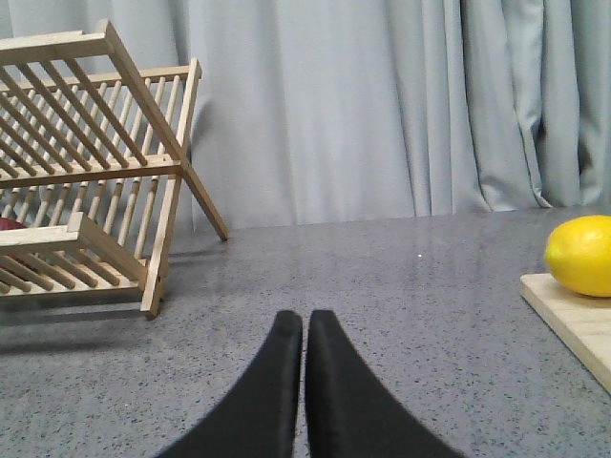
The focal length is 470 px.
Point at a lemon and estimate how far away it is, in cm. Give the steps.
Position in the image: (578, 252)
Edges: (577, 218), (577, 291)
Size in pixels = 291 - 218 = 73 px
True size: about 5.6 cm
Depth = focal length * true size / size in pixels = 470 * 5.6 / 73 = 36.1 cm
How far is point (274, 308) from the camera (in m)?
0.462
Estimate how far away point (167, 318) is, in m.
0.467
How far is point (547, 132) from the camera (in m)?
0.714
